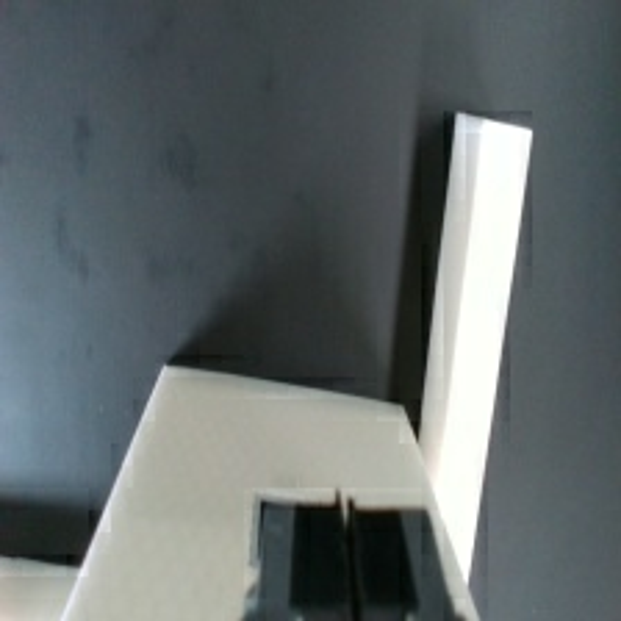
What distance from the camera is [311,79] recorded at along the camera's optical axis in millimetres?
198

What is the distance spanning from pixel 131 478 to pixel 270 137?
0.113 m

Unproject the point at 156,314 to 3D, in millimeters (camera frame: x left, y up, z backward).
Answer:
(76, -2, -210)

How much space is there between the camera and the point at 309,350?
0.218 metres

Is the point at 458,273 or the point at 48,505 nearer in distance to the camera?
the point at 458,273

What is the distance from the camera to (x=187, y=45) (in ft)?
0.630

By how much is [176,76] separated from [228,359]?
0.077m

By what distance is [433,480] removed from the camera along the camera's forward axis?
0.673ft

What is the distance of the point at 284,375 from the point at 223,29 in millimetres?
95

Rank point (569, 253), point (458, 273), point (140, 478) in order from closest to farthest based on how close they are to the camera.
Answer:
1. point (140, 478)
2. point (458, 273)
3. point (569, 253)

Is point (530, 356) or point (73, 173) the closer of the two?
point (73, 173)

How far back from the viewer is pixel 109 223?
0.202m

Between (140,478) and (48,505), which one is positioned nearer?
(140,478)

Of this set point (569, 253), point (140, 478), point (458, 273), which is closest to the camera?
point (140, 478)

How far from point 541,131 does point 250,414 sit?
15.8 cm

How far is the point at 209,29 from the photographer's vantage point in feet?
0.629

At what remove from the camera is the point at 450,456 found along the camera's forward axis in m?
0.199

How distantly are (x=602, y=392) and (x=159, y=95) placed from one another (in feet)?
0.782

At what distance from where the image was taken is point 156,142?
0.198 meters

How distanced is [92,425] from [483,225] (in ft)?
0.623

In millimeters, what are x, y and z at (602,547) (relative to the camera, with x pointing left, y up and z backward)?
(-164, -77, -249)

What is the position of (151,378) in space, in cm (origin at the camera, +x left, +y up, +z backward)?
(8.0, -2.0, -21.5)

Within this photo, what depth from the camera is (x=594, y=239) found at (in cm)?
21.9
